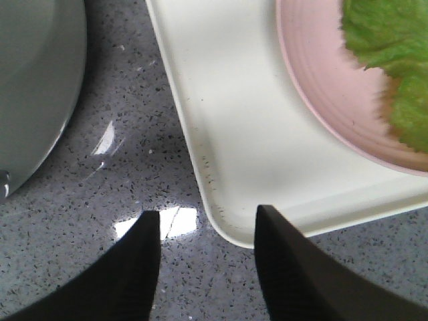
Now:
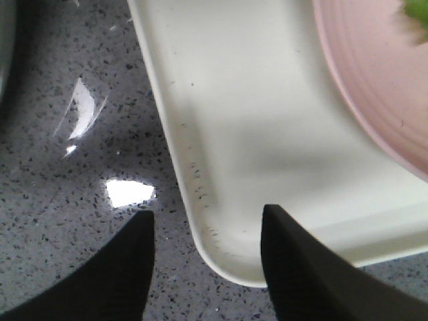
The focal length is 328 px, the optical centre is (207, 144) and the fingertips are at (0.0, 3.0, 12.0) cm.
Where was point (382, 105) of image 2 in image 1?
[337, 110]
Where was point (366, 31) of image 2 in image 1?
[322, 59]
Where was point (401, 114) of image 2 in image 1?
[352, 117]
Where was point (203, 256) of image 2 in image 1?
[213, 224]
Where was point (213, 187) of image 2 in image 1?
[219, 175]
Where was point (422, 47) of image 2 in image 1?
[363, 70]
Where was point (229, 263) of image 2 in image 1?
[232, 232]
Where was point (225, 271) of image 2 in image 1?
[229, 236]
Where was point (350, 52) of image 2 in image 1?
[311, 73]
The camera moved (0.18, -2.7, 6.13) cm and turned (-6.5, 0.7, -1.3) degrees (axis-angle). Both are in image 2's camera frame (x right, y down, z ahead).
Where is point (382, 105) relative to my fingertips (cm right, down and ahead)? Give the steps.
Same point in image 1: (337, 110)
Lens distortion: small
With the camera's turn undone = (337, 110) rotated by (6.5, -0.7, 1.3) degrees = (336, 75)
Shift in x = 336 - 382 = -46 px
Pixels from centre = 336 - 207 = 129 px
Depth = (focal length · move right - pixels from centre · move ahead) / shift = (328 · 0.18 - 129 · 6.13) / (-46) = (59.04 - 790.77) / (-46) = -731.73 / (-46) = 15.9 cm
Right of the camera = (x - centre x) · depth / focal length = (382 - 207) · 15.9 / 328 = 8.5 cm
Down from the camera = (y - centre y) · depth / focal length = (105 - 144) · 15.9 / 328 = -1.9 cm
From the fingertips = (right, down, depth) - fingertips = (8.5, -1.9, 15.9) - (0.0, 3.0, 12.0) = (8.5, -4.9, 3.9) cm
Between the fingers? no
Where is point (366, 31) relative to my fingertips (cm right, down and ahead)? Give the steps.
Same point in image 1: (322, 59)
Lens distortion: small
With the camera's turn undone = (322, 59) rotated by (6.5, -0.7, 1.3) degrees = (324, 21)
Shift in x = 324 - 366 = -42 px
Pixels from centre = 324 - 207 = 117 px
Depth = (focal length · move right - pixels from centre · move ahead) / shift = (328 · 0.18 - 117 · 6.13) / (-42) = (59.04 - 717.21) / (-42) = -658.17 / (-42) = 15.7 cm
Right of the camera = (x - centre x) · depth / focal length = (366 - 207) · 15.7 / 328 = 7.6 cm
Down from the camera = (y - centre y) · depth / focal length = (31 - 144) · 15.7 / 328 = -5.4 cm
From the fingertips = (right, down, depth) - fingertips = (7.6, -5.4, 15.7) - (0.0, 3.0, 12.0) = (7.6, -8.4, 3.7) cm
Between the fingers? no
